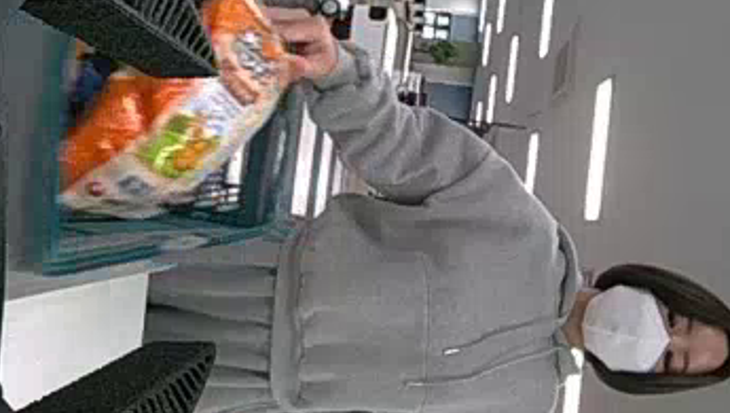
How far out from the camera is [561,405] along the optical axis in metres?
4.192

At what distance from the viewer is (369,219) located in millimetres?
749

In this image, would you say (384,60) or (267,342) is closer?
(267,342)

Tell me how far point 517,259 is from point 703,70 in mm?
2755

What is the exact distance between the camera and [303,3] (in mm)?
3781

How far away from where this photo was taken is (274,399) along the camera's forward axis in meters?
0.735

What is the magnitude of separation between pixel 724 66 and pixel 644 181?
0.942 meters

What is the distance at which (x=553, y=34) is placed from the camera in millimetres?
5937

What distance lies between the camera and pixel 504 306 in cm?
70.8

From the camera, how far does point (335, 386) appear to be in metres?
0.688

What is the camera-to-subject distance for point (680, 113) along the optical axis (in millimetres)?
2808

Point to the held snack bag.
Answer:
(178, 149)

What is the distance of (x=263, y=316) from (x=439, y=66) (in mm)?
10225

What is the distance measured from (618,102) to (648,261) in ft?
4.902

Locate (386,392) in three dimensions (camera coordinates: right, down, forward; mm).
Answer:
(32, 279, 682)

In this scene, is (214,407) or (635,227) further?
(635,227)

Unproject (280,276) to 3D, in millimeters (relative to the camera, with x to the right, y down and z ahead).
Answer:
(-129, 108, 716)

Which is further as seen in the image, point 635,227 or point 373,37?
point 373,37
